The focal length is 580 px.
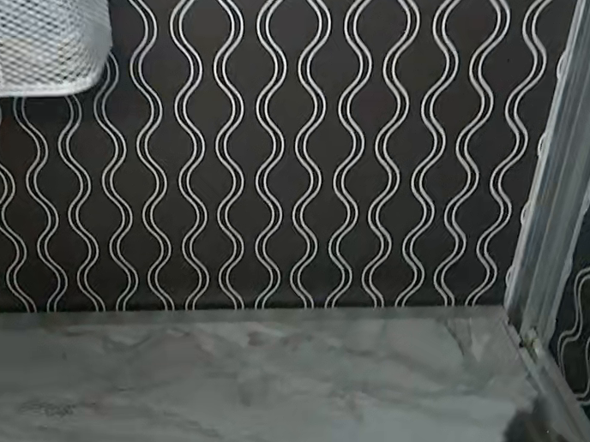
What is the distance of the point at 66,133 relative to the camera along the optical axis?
1.840 feet

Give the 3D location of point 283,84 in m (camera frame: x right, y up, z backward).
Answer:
(-0.015, 0.128, -0.555)

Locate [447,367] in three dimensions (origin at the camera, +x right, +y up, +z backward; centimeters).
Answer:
(14.5, -13.1, -63.2)

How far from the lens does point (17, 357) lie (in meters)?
0.596

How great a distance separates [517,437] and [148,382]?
53.1 centimetres

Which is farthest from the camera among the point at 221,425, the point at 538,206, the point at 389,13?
the point at 538,206

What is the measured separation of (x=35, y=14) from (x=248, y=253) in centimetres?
36.2

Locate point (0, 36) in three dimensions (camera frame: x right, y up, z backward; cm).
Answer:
(-20.4, 11.9, -36.2)

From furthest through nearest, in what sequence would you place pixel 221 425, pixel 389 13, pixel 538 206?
pixel 538 206 → pixel 221 425 → pixel 389 13

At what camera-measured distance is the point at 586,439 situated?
62.9 centimetres

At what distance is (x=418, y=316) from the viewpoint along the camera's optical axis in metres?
0.684

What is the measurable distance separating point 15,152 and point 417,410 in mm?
461

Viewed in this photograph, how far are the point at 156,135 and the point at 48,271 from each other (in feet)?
0.690

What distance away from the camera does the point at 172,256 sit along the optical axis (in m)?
0.653

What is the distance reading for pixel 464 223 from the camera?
2.172 feet

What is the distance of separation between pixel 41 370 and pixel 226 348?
190 mm

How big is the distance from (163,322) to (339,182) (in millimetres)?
243

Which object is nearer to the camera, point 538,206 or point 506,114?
point 506,114

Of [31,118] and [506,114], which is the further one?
[506,114]

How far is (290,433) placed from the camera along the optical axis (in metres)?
0.560

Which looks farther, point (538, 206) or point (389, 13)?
point (538, 206)

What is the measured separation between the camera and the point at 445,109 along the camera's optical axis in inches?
23.03

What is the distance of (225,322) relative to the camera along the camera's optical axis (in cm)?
65.8
